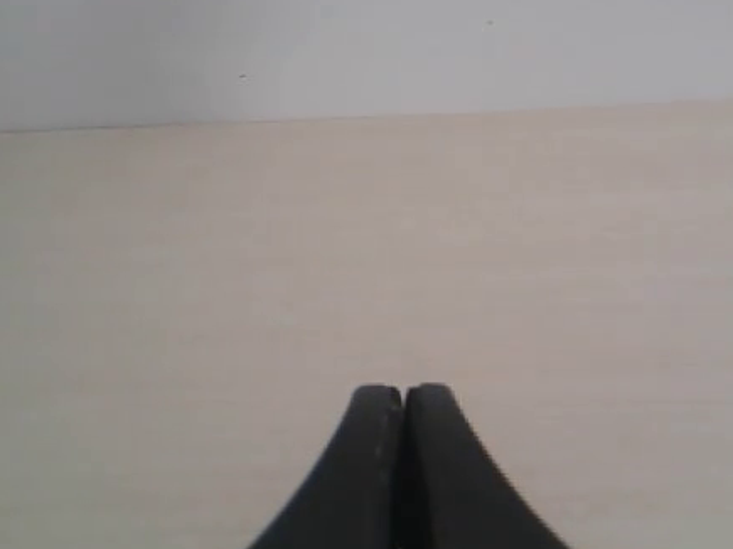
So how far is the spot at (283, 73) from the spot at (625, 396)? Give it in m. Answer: Around 0.418 m, point to point.
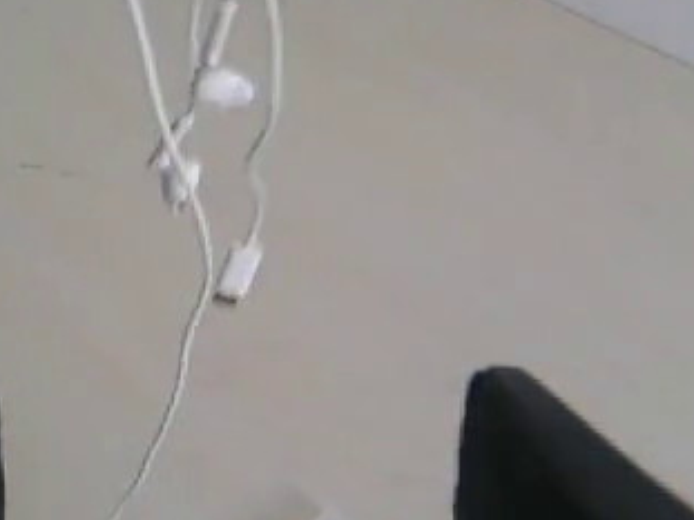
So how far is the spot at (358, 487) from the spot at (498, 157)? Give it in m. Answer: Around 0.238 m, point to point.
